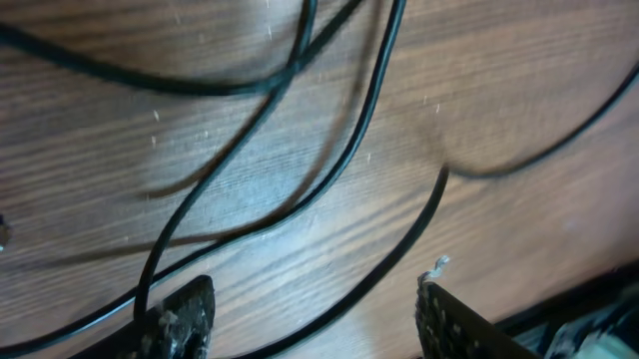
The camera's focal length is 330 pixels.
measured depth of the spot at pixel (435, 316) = 8.2 centimetres
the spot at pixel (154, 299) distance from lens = 17.0 centimetres
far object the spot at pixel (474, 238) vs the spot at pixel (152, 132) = The spot at pixel (474, 238)
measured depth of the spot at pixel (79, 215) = 13.4 centimetres
